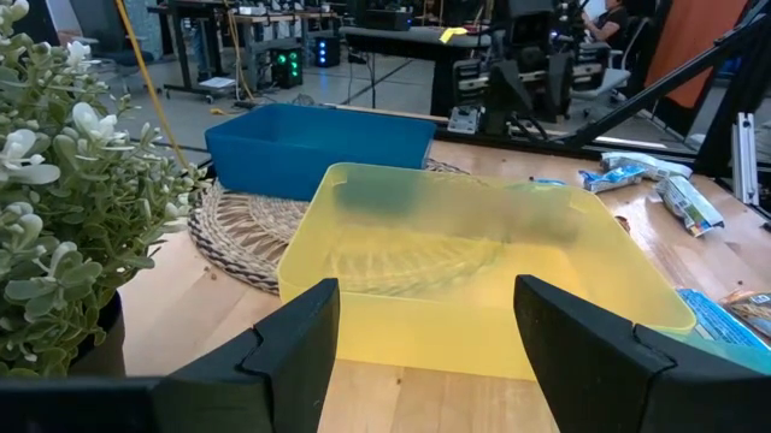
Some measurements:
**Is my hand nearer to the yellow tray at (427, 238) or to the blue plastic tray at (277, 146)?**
The yellow tray.

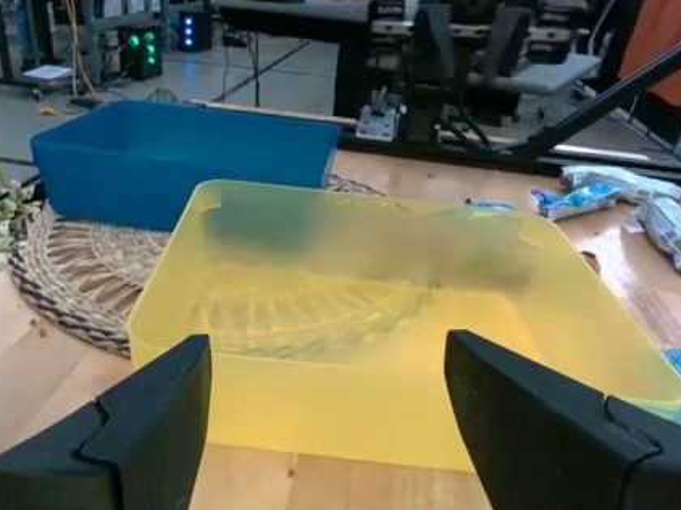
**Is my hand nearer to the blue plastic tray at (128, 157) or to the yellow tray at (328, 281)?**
The yellow tray.

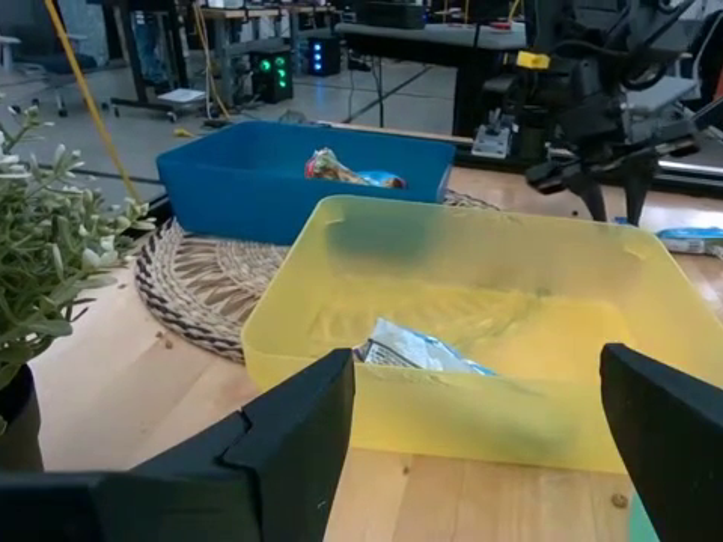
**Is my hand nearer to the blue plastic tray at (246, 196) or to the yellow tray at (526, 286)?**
The yellow tray.

